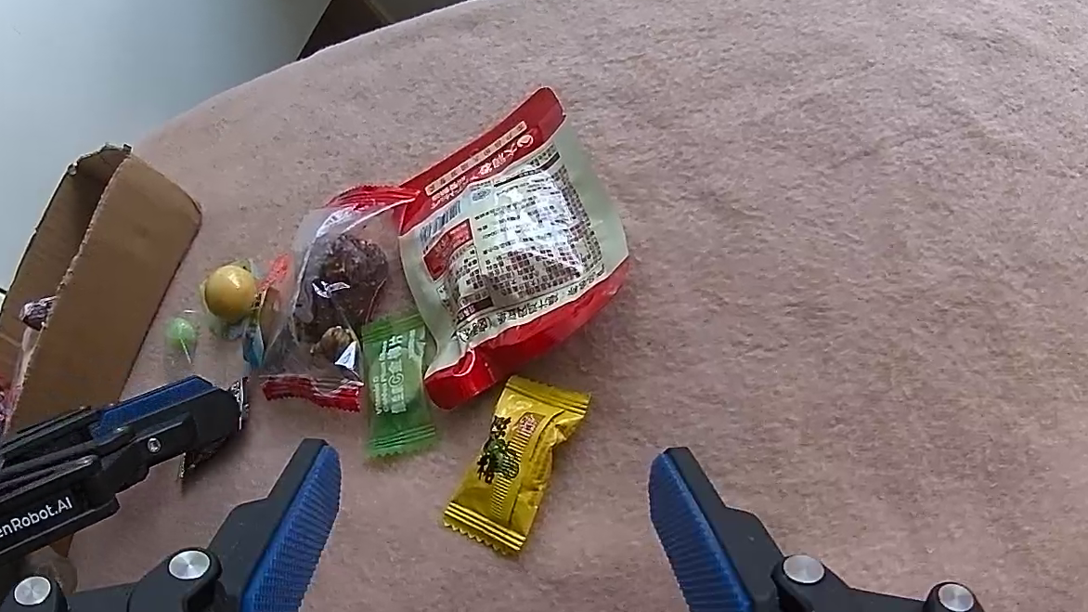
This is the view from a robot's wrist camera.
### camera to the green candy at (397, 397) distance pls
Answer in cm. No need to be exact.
18 centimetres from the camera.

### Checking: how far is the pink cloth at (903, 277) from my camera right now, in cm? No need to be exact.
It's 12 centimetres away.

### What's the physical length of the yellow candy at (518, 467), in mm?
Probably 48 millimetres.

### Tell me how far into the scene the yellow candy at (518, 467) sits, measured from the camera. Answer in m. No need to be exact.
0.14 metres or so.

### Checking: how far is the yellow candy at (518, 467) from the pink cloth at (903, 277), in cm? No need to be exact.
~11 centimetres

